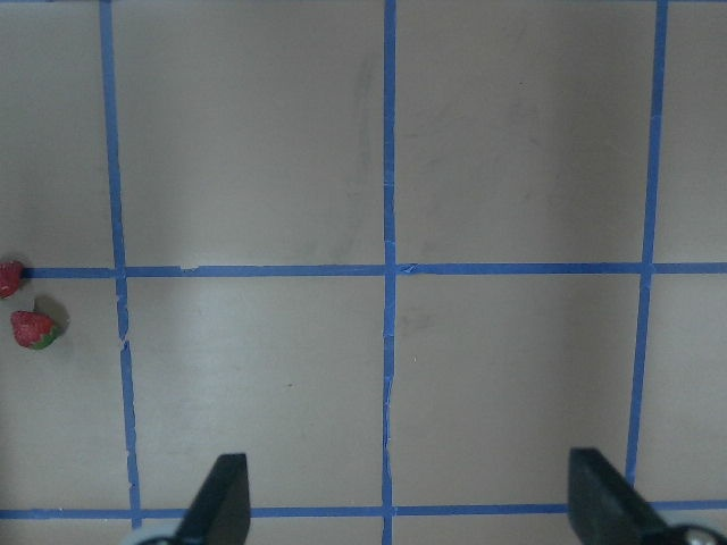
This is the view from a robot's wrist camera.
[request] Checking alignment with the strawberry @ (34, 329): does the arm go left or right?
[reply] Left
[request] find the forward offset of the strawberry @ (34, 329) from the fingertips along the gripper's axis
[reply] Approximately 0.287 metres
